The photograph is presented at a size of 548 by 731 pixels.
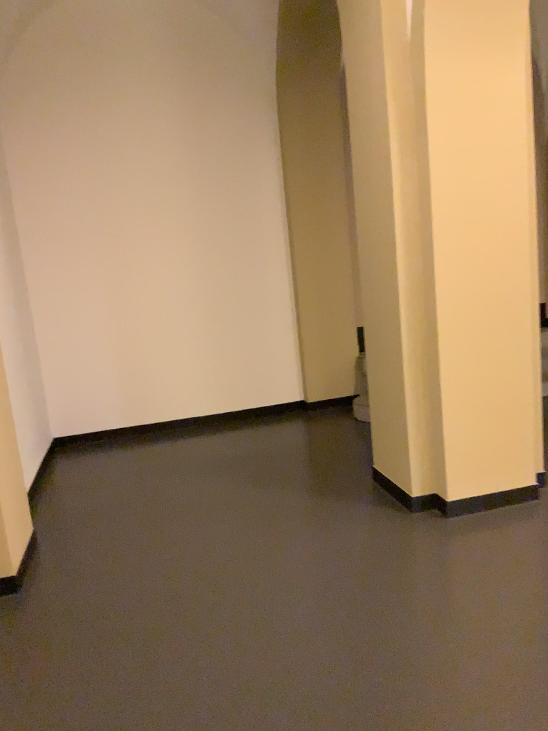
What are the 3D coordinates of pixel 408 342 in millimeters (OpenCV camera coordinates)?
(705, -77, 3162)

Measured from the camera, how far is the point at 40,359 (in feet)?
16.1

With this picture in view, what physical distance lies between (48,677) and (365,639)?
1171 millimetres

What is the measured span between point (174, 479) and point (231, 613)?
1.75 metres

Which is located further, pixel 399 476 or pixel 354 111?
pixel 399 476

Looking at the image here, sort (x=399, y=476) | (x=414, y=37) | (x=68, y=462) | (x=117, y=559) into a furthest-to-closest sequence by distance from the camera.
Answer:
(x=68, y=462) → (x=399, y=476) → (x=117, y=559) → (x=414, y=37)

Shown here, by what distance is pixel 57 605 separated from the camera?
2.71 meters

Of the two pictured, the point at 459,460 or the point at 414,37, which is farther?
the point at 459,460

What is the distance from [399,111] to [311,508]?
85.9 inches

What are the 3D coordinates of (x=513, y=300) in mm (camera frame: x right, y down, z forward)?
(1231, -294, 3102)

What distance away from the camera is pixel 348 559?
2873 mm

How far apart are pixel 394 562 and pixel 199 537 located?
41.6 inches

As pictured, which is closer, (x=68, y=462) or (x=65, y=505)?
(x=65, y=505)

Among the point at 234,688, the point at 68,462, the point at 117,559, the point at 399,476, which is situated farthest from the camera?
the point at 68,462

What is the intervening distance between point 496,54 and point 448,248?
93cm

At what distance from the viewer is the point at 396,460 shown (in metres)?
3.43

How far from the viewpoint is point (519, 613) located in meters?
2.32

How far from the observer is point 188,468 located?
4383mm

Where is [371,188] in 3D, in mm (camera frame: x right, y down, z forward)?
(526, -903, 3248)

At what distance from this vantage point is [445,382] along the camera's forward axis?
121 inches

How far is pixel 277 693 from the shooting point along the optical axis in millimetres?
2037

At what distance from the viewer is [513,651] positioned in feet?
6.95

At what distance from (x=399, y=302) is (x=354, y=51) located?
50.1 inches
